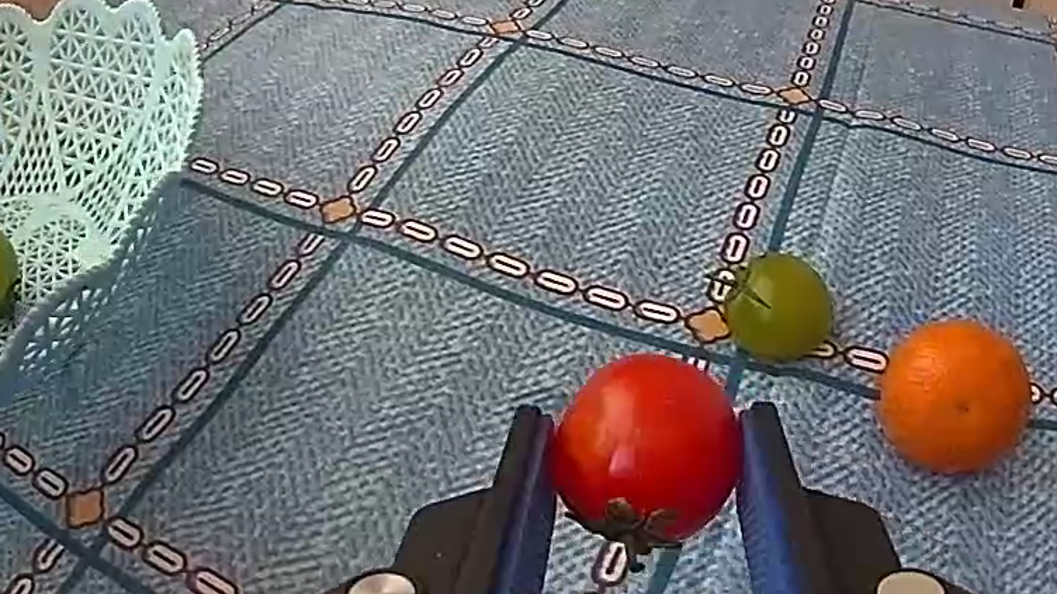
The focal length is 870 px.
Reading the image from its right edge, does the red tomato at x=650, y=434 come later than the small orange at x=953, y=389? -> yes
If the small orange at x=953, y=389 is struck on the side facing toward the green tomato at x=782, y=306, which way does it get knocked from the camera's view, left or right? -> right
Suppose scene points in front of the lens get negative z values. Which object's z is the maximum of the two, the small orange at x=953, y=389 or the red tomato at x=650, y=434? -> the red tomato
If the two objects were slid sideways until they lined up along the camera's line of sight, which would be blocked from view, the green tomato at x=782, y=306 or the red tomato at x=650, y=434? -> the green tomato
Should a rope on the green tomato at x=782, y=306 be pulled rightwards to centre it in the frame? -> no
